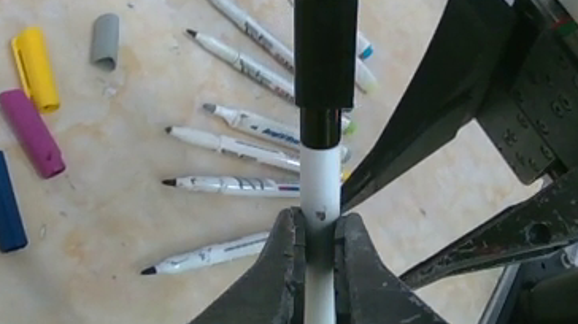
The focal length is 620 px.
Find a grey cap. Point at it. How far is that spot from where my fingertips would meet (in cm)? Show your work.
Where the fingertips would meet: pixel (325, 228), depth ≈ 14.9 cm
Grey cap: pixel (107, 27), depth ≈ 32.7 cm
Ahead = object depth - fingertip depth = 32.7 - 14.9 = 17.8 cm
Right of the fingertips ≈ -11.4 cm
Down from the fingertips ≈ -8.3 cm
Distance = √(ahead² + right² + down²) = √(17.8² + (-11.4)² + (-8.3)²) = 22.7 cm
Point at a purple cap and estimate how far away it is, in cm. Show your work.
Pixel: (35, 138)
Edge pixels: (8, 91), (55, 173)
Size in the image = √((55 - 8)² + (173 - 91)²) = 95 px
Actual size ≈ 4.2 cm
Depth = focal length × actual size / size in the image = 620 × 4.2 / 95 = 27.4 cm
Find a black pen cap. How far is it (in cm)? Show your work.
Pixel: (324, 3)
Edge pixels: (294, 45), (354, 45)
Size in the image = 354 - 294 = 60 px
Actual size ≈ 1.2 cm
Depth = focal length × actual size / size in the image = 620 × 1.2 / 60 = 12.4 cm
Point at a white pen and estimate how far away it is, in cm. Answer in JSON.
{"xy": [243, 64], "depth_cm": 38.9}
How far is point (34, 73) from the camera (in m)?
0.286
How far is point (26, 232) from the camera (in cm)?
25.4
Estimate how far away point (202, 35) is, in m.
0.377
